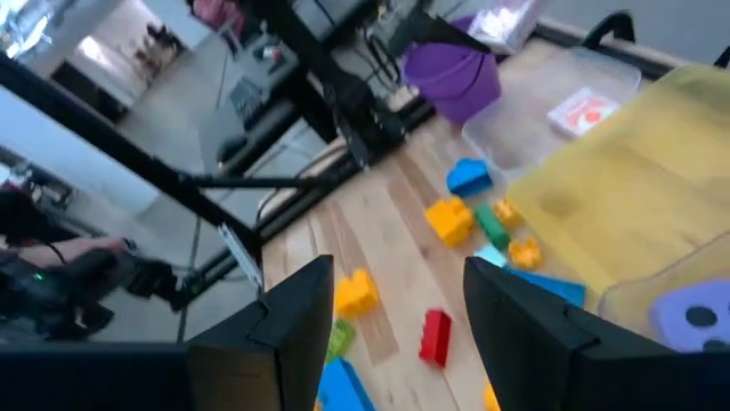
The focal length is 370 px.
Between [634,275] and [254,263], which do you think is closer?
[634,275]

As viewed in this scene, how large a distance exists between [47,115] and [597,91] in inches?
33.18

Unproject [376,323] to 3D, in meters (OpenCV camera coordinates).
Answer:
(0.016, 0.170, 0.546)

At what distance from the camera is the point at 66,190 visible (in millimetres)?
4536

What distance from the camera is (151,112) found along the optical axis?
538.2 cm

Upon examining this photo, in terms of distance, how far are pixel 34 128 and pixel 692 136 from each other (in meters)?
4.914

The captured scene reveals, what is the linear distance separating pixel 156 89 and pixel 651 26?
6029mm

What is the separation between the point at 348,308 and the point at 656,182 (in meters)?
0.433

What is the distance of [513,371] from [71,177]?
16.423 ft

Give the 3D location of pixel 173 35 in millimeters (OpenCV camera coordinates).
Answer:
(-2836, -2539, 5428)

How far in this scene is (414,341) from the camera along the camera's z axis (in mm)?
494

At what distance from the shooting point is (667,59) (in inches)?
19.92

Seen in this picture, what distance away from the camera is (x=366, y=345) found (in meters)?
0.534

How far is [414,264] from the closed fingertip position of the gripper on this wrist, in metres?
0.471

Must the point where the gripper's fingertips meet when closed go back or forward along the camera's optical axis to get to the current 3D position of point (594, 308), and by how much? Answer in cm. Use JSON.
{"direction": "forward", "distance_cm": 28.4}

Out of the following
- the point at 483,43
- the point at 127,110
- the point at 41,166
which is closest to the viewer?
the point at 483,43

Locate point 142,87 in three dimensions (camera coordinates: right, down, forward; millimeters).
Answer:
(-3366, -1812, 5523)

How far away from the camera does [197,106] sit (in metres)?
4.825

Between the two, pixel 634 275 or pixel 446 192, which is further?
pixel 446 192

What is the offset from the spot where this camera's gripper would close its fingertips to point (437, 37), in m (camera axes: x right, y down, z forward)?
(0.062, -0.192, 0.265)

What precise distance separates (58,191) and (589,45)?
566.4cm

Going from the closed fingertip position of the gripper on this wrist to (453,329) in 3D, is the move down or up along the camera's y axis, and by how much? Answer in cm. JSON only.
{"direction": "down", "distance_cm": 13.6}

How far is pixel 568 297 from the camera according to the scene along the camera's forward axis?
1.327 ft

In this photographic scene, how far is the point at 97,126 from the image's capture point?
621 mm

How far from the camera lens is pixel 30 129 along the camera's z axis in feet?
11.889

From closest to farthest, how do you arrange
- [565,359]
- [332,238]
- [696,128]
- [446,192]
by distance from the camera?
[565,359]
[696,128]
[446,192]
[332,238]

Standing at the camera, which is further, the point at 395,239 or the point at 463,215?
the point at 395,239
